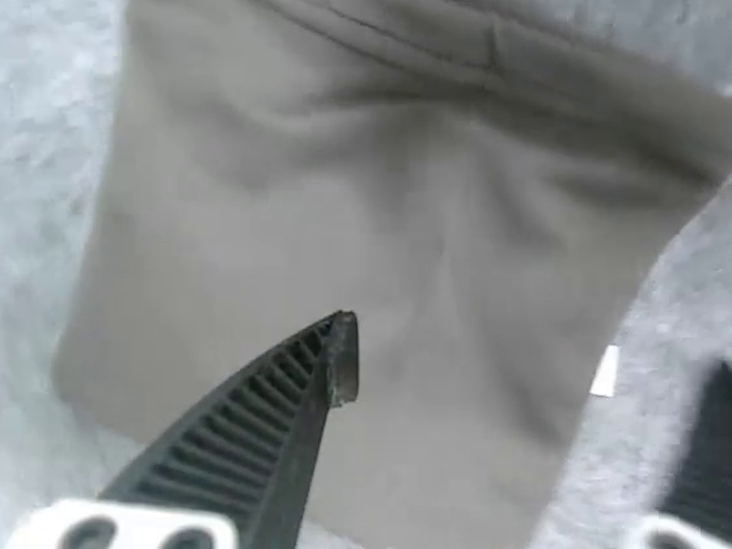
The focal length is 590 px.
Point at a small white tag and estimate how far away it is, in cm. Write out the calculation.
Pixel: (604, 368)
Opposite edges: (600, 396), (616, 346)
Size in pixels = √((616 - 600)² + (396 - 346)²) = 52 px
Actual size ≈ 1.7 cm
Distance from the camera = focal length · actual size / size in pixels = 590 · 1.7 / 52 = 19.3 cm
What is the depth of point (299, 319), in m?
0.20
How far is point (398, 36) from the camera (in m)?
0.17
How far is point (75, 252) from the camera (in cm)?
20.3
